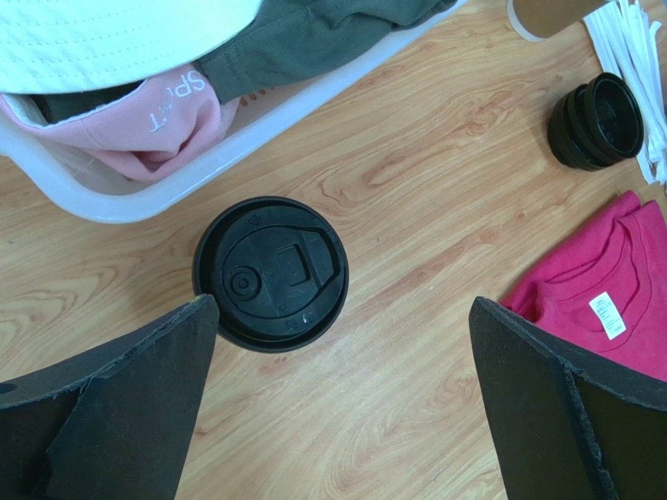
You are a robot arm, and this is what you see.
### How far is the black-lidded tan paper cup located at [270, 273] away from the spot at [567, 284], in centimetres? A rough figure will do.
33

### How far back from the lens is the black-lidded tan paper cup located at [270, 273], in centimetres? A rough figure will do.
24

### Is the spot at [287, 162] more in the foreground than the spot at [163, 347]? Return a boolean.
False

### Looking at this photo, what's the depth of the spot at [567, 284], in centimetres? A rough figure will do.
43

